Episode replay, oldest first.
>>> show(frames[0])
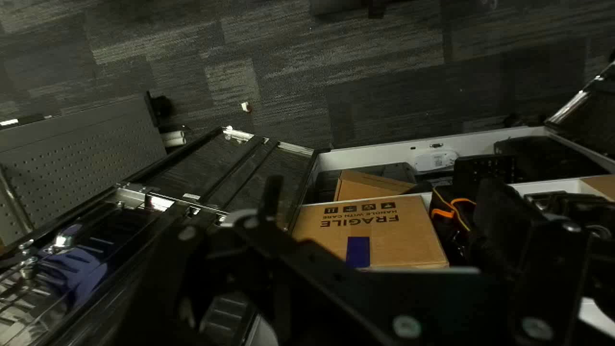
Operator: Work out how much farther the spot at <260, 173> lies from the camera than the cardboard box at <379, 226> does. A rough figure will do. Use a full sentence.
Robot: Depth-wise, the spot at <260, 173> exceeds the cardboard box at <379, 226> by 0.3 m.
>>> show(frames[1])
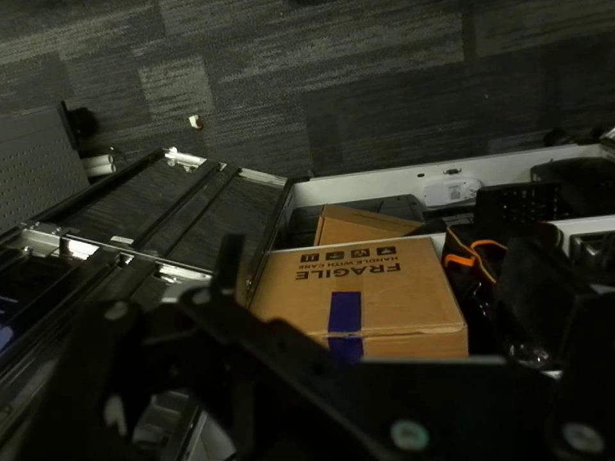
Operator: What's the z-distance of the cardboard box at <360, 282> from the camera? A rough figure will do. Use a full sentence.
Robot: The cardboard box at <360, 282> appears at a camera distance of 0.9 m.
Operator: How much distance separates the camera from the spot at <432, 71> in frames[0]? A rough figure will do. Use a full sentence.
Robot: The spot at <432, 71> in frames[0] appears at a camera distance of 1.6 m.
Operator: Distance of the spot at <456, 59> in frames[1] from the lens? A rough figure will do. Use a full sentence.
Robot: Looking through the camera, the spot at <456, 59> in frames[1] is about 1.5 m away.
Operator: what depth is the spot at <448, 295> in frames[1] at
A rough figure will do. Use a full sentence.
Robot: Along the camera's viewing axis, the spot at <448, 295> in frames[1] is 0.8 m out.
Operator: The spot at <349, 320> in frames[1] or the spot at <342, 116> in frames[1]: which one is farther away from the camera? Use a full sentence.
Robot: Of the spot at <349, 320> in frames[1] and the spot at <342, 116> in frames[1], the more remote from the camera is the spot at <342, 116> in frames[1].
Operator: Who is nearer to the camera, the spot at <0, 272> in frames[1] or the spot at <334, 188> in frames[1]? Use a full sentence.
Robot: Between the spot at <0, 272> in frames[1] and the spot at <334, 188> in frames[1], the one closer to the camera is the spot at <0, 272> in frames[1].
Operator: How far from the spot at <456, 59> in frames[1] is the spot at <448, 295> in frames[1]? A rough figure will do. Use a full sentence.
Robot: The distance from the spot at <448, 295> in frames[1] to the spot at <456, 59> in frames[1] is 1.0 m.
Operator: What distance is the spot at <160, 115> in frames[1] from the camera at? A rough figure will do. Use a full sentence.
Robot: The spot at <160, 115> in frames[1] sits 1.7 m from the camera.
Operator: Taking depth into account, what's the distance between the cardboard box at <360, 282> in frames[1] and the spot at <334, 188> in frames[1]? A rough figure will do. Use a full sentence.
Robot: The spot at <334, 188> in frames[1] lies at a distance from the cardboard box at <360, 282> in frames[1] of about 0.7 m.
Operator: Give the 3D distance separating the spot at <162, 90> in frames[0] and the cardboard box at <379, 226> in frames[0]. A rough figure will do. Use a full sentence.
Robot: The 3D distance between the spot at <162, 90> in frames[0] and the cardboard box at <379, 226> in frames[0] comes to 1.4 m.
